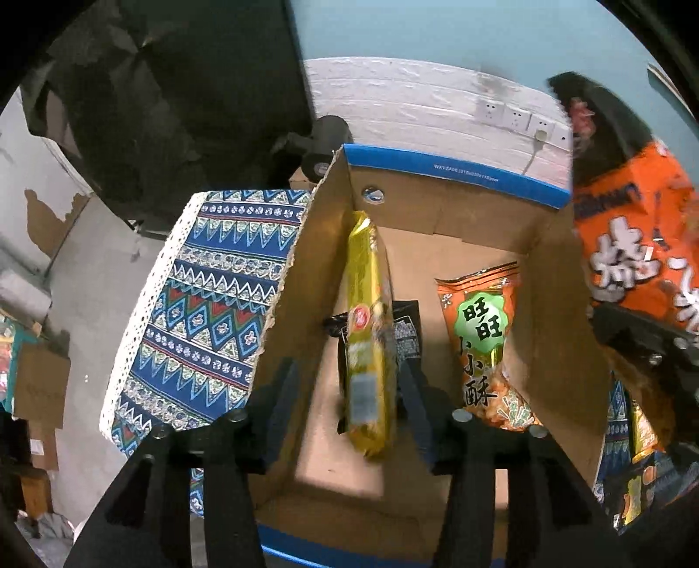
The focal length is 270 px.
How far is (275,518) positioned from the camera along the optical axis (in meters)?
0.131

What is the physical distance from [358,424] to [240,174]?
580mm

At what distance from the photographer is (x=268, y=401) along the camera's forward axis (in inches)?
3.36

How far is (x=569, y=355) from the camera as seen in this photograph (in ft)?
0.528

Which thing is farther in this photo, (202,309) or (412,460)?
(202,309)

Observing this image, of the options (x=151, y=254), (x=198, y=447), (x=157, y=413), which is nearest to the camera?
(x=198, y=447)

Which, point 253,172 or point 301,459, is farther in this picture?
point 253,172

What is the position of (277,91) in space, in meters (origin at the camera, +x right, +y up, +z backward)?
(-0.178, 0.511, -0.517)

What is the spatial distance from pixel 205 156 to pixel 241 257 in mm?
276

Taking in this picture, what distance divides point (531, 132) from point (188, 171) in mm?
912

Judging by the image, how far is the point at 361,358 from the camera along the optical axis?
184 mm

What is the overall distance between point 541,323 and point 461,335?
4.02 inches

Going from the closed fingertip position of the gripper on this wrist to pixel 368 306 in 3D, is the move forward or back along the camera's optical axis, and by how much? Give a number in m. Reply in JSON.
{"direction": "forward", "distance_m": 0.074}

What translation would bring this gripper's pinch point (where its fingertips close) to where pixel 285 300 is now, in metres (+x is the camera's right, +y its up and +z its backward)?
(-0.038, 0.031, -0.032)

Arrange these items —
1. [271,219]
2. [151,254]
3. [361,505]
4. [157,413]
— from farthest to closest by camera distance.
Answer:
[151,254] > [271,219] > [157,413] > [361,505]

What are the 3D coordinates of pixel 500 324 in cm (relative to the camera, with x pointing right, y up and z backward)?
(12.3, -2.5, -19.0)

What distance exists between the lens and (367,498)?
0.617 feet

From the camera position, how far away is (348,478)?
0.652 feet

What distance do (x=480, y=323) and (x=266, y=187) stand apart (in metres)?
0.640

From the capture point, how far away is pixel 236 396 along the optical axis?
0.248m

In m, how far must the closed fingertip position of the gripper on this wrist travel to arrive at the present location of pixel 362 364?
0.054

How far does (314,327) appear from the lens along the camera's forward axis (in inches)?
8.66

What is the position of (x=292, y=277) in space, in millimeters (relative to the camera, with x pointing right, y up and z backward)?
(-35, 11, -169)

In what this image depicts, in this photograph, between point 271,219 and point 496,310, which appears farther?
point 271,219

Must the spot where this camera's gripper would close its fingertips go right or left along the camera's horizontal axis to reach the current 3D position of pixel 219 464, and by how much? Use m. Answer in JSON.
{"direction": "left", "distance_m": 0.033}

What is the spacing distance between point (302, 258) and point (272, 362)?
0.238ft

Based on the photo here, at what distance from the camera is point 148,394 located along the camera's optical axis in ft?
0.786
